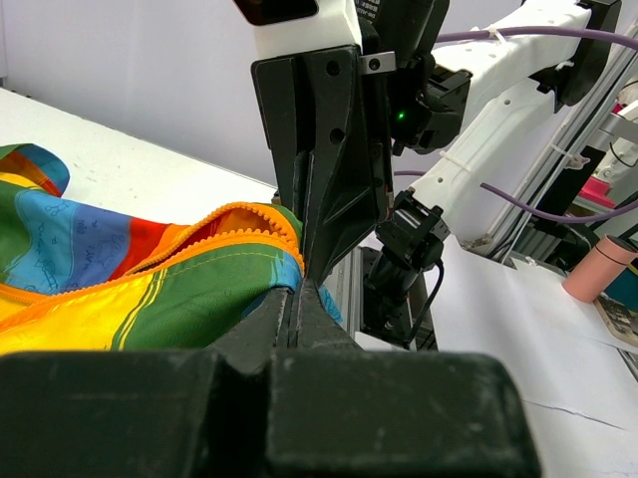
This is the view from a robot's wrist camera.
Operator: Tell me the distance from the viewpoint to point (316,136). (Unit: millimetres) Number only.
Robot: 190
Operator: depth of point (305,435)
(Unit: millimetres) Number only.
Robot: 30
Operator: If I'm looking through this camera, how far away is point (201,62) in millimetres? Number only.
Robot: 714
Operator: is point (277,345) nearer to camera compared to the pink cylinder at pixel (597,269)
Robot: Yes
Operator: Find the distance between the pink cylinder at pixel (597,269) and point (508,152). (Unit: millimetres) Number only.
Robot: 463
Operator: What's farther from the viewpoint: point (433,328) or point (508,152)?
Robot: point (433,328)
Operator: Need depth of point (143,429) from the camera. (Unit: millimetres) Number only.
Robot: 31
